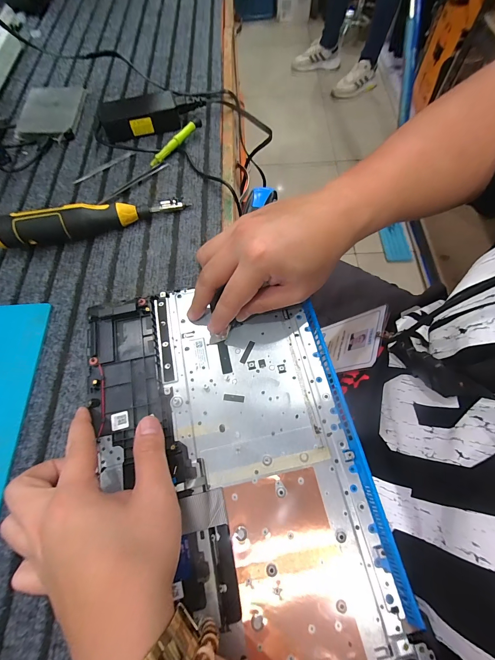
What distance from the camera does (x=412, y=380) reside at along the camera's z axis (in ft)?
0.91

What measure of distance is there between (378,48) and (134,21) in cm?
175.0

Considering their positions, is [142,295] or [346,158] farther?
[346,158]

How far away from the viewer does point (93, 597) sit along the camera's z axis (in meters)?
0.15

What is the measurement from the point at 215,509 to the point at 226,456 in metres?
0.04

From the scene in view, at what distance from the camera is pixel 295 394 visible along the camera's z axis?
265mm

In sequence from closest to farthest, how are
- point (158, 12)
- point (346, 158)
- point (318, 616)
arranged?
point (318, 616)
point (158, 12)
point (346, 158)

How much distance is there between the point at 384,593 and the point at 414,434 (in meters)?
0.12

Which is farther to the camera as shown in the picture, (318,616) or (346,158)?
(346,158)

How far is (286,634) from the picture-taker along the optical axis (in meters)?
0.19

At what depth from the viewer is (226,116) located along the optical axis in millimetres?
457

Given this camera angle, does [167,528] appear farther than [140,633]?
Yes

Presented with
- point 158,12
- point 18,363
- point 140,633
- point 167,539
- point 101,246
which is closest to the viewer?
point 140,633

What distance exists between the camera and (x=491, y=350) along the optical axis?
0.667 ft

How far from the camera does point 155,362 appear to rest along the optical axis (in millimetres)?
278

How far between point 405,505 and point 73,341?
36.2 centimetres

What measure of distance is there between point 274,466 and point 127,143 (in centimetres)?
48.9

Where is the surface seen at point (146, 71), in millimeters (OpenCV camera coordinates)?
(-177, -451, 512)

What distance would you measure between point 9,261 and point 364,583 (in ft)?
1.61

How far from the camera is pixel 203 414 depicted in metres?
0.26

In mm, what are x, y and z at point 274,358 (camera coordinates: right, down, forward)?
(27, 29, 281)

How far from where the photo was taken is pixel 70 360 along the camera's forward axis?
0.958 feet

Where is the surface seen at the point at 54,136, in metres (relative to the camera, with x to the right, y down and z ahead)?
(-0.289, -0.289, 0.434)
